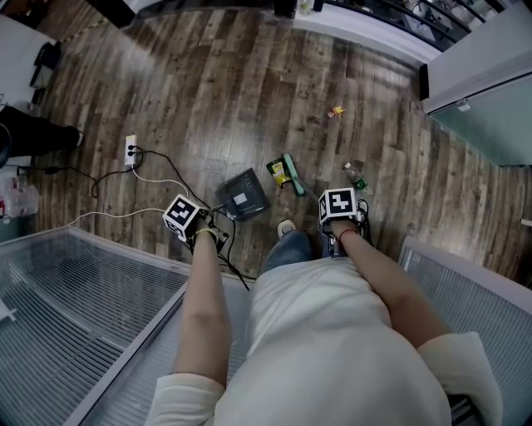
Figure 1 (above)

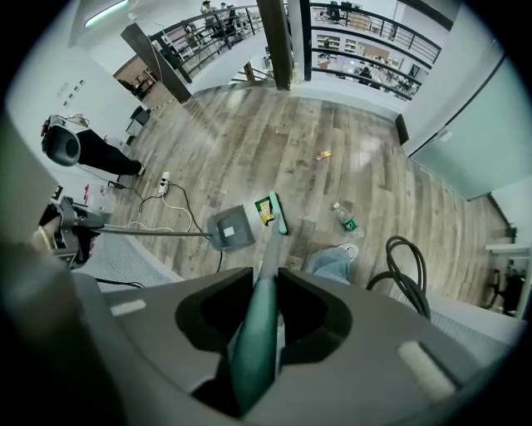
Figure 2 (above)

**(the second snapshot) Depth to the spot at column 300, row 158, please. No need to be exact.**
Roughly 32 in.

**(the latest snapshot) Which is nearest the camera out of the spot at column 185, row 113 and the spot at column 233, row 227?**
The spot at column 233, row 227.

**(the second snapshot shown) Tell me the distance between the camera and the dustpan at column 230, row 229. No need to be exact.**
Roughly 32 in.

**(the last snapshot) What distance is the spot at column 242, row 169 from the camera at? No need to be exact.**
Roughly 35 in.

